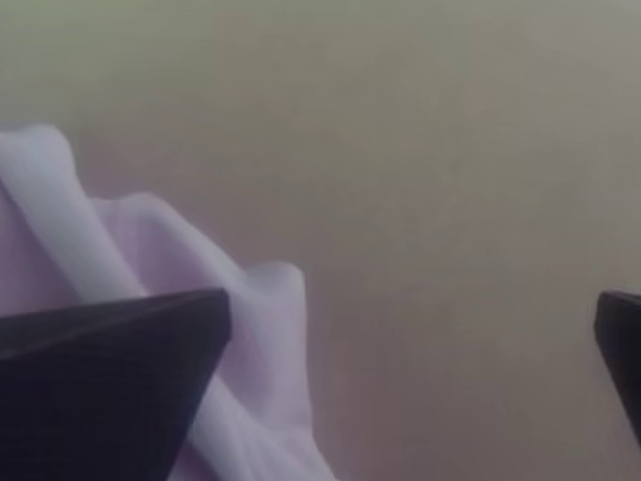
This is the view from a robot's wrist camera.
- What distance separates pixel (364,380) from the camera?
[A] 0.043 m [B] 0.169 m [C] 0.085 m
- B
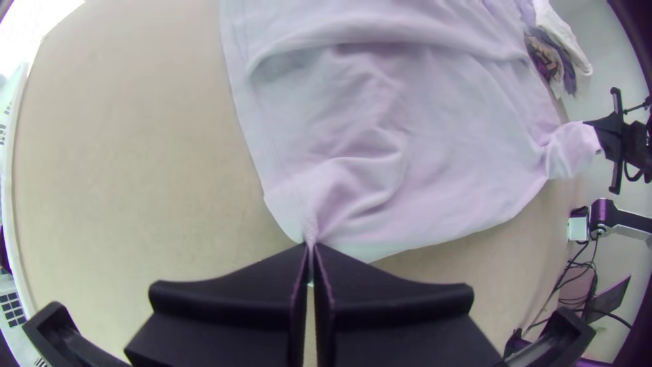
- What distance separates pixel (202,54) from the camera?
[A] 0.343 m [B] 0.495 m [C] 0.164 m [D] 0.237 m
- C
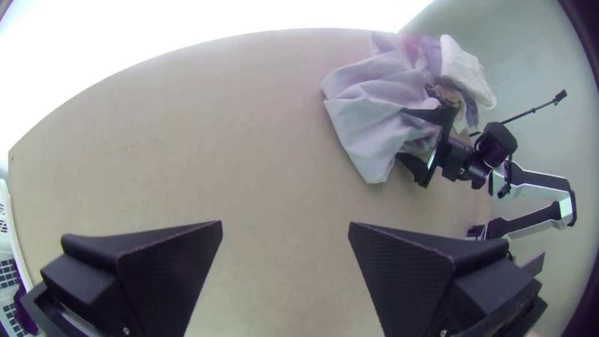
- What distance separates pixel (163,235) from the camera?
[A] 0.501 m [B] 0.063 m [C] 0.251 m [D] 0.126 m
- B
